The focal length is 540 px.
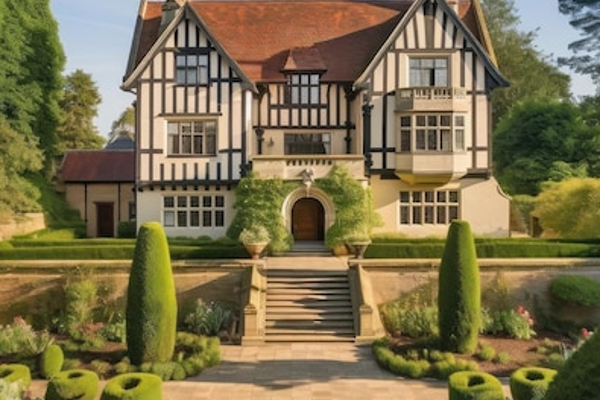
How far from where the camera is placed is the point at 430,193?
24.3m

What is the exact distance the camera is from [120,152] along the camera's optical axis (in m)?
32.7

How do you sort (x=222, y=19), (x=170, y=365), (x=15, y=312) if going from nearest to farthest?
(x=170, y=365), (x=15, y=312), (x=222, y=19)

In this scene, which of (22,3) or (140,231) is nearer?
(140,231)

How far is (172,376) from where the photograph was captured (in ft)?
42.7

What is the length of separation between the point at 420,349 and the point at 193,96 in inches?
591

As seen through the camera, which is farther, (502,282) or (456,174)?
(456,174)

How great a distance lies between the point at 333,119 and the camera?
2549 centimetres

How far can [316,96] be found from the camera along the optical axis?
25.3 m

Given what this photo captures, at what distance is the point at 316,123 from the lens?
2550cm

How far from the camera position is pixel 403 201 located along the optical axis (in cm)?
2433

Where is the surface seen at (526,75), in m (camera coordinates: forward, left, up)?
(48.61, -20.42, 11.24)

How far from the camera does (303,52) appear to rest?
84.1 ft

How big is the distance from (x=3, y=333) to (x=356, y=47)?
62.3 feet

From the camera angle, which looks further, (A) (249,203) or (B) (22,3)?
(B) (22,3)

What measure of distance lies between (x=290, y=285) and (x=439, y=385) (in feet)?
22.2

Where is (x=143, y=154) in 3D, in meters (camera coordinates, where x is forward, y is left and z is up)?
(24.13, 6.93, 2.03)

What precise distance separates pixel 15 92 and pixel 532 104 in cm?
3158

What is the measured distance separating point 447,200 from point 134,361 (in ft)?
51.6

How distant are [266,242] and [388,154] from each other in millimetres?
7353

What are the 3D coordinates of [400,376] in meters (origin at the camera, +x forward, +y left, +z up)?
(13.27, -2.44, -4.28)

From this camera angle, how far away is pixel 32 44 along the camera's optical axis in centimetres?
2956

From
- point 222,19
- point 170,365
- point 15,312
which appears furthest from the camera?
point 222,19
